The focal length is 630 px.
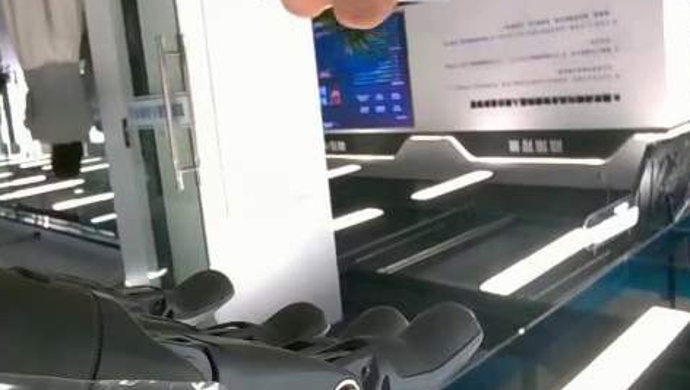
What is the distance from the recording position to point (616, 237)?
4.889 m

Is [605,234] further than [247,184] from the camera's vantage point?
Yes

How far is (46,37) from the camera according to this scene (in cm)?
398.5

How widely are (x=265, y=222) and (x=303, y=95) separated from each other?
0.839 m

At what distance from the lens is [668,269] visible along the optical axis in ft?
13.782

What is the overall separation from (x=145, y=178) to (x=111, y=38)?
2.979ft

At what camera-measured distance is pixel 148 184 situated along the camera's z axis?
3.791 m

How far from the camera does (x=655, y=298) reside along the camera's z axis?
4293mm

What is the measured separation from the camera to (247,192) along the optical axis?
12.043 ft

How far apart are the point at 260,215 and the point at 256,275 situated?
1.176 feet

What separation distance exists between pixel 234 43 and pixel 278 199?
980mm

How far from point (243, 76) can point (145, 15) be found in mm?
658

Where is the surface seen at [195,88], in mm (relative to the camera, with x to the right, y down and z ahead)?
(-816, -581, 3344)

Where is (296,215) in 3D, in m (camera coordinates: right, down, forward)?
(-0.314, 0.124, 3.965)

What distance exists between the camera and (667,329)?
3301mm

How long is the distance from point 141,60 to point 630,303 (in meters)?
3.478

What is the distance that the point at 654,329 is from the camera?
10.818 feet

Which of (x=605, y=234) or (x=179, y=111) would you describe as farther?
(x=605, y=234)

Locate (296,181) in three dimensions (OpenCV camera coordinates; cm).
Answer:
(-31.3, -8.6, 394.4)

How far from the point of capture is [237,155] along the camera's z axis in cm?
359.0
